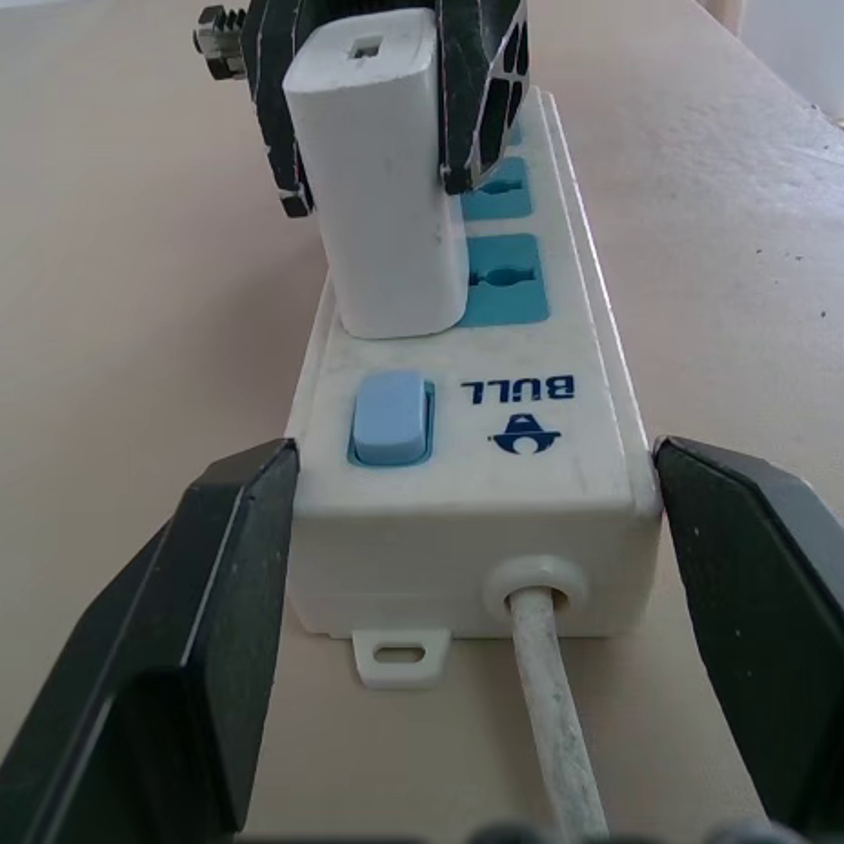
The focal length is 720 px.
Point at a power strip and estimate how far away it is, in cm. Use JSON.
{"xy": [526, 488], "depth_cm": 10.4}
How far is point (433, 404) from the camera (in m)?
0.120
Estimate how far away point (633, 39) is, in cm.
35.7
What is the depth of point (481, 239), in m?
0.158
